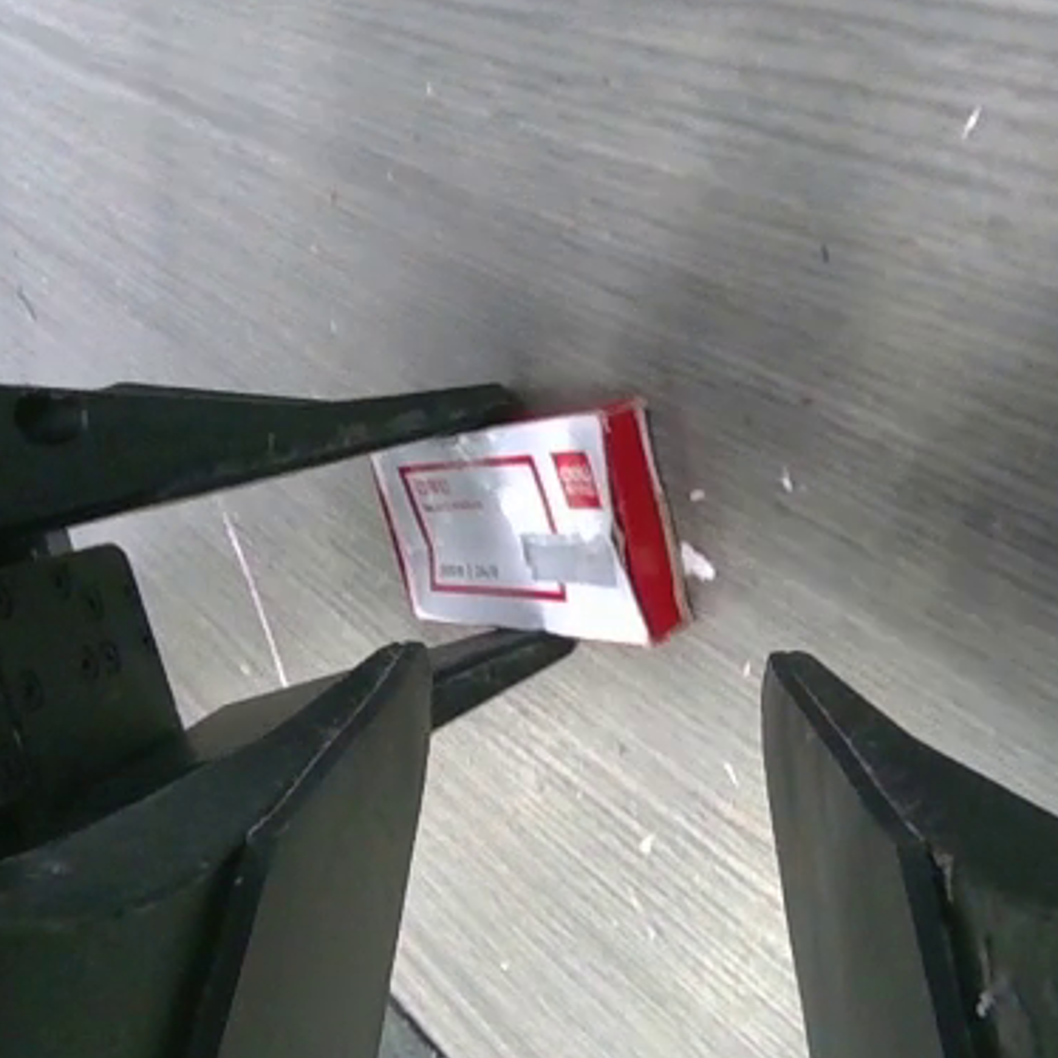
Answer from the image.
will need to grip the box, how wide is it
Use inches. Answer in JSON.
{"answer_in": 1.5}

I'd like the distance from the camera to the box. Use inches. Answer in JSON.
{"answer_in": 7.7}

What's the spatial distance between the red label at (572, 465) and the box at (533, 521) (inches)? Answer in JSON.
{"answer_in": 0.7}

